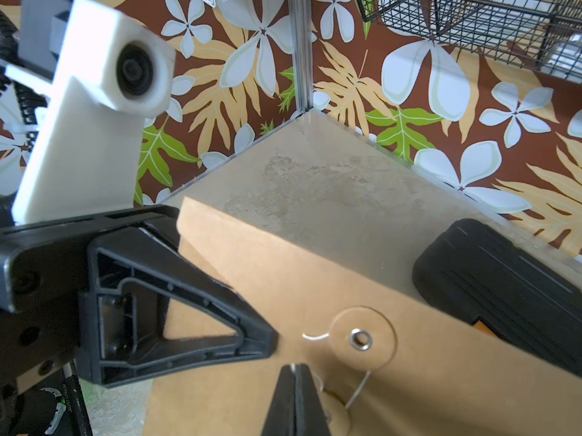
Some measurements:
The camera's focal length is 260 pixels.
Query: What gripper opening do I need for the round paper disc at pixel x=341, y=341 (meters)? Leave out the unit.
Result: 0.025
